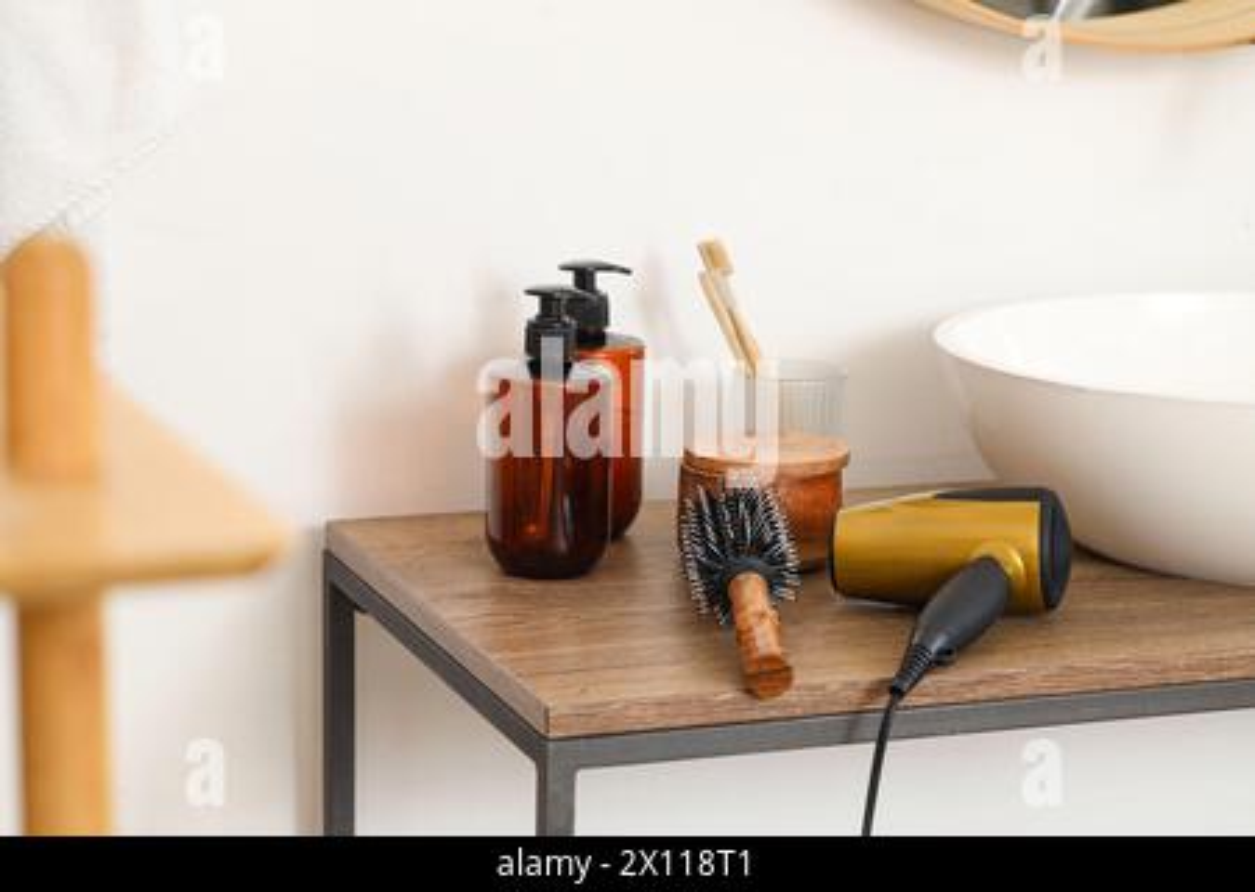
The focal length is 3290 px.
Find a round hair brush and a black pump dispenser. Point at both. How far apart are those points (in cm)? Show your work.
Round hair brush: pixel (743, 575), depth ≈ 199.5 cm
Black pump dispenser: pixel (592, 299), depth ≈ 217.6 cm
Difference across the image ≈ 19.9 cm
Depth difference = 217.6 - 199.5 = 18.1 cm
Distance = sqrt(difference across the image^2 + depth difference^2) = sqrt(19.9^2 + 18.1^2) = 26.9 cm
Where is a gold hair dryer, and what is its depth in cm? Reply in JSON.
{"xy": [955, 544], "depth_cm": 205.3}
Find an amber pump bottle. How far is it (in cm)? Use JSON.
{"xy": [548, 452], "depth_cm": 208.0}
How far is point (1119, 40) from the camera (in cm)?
241.1
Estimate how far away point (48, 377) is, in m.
1.355
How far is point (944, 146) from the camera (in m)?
2.413
